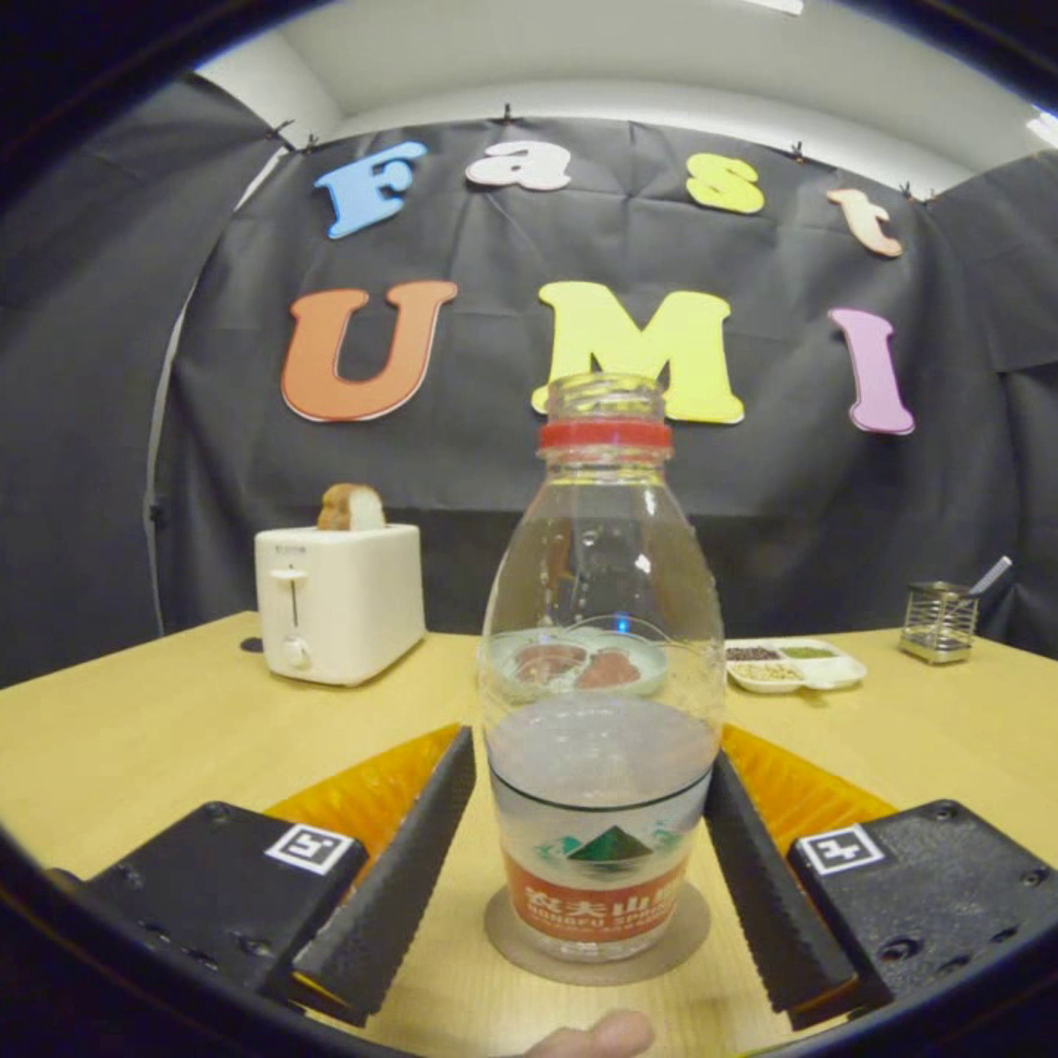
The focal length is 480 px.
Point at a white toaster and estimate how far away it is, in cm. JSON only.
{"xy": [338, 575], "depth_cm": 38.4}
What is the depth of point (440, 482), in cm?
68.2
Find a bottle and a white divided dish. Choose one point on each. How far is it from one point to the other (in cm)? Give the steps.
Bottle: pixel (600, 648), depth ≈ 9.8 cm
White divided dish: pixel (776, 666), depth ≈ 45.4 cm
Difference across the image ≈ 22.6 cm
Depth difference = 45.4 - 9.8 = 35.6 cm
Total distance = √(difference across the image² + depth difference²) = √(22.6² + 35.6²) = 42.2 cm
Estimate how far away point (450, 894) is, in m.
0.151
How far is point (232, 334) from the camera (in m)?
0.636
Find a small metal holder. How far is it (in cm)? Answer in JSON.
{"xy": [939, 619], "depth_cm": 47.2}
